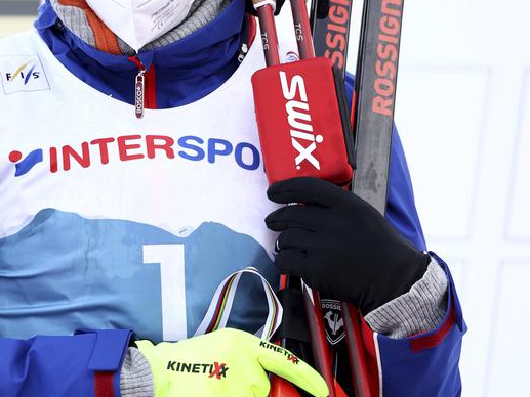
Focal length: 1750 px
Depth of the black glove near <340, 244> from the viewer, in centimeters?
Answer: approximately 189.5 centimeters
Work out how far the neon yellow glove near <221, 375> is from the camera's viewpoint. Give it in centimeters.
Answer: approximately 181.2 centimeters
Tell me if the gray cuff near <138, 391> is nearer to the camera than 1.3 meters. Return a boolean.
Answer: false
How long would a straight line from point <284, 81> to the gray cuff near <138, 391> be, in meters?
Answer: approximately 0.389 meters
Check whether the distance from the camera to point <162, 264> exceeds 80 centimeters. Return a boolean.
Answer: true
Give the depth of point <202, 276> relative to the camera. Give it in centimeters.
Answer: approximately 191.2 centimeters
